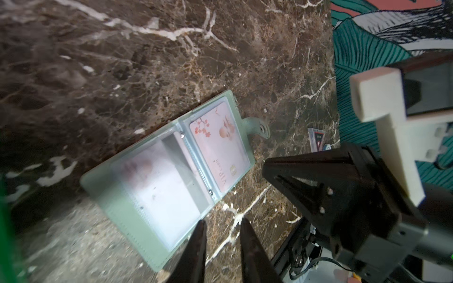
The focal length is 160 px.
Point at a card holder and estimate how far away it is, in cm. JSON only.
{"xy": [158, 187], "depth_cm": 14.0}
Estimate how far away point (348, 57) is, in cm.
45.5
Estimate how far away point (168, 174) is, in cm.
14.5
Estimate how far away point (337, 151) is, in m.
0.158
